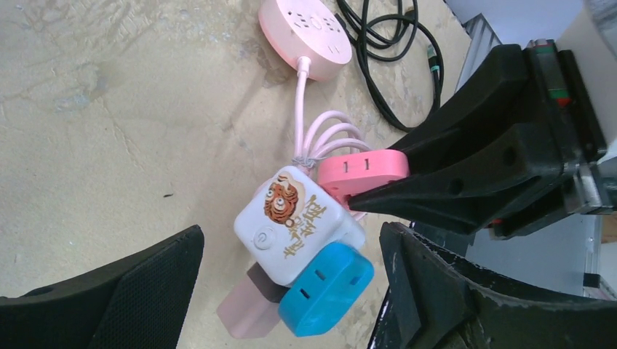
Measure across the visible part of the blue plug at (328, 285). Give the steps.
Physical span: about 5.4 cm
Opposite edges: (293, 331), (356, 251)
Span in the image = sqrt((356 - 293)^2 + (331 - 251)^2) = 102 px
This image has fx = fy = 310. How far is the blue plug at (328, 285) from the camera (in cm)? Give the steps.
Distance = focal length * physical span / span in the image = 310 * 5.4 / 102 = 16.4 cm
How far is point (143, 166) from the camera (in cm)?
24.8
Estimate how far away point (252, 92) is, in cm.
31.0
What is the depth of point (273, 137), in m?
0.316
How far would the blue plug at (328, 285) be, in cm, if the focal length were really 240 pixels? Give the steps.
Distance = focal length * physical span / span in the image = 240 * 5.4 / 102 = 12.7 cm
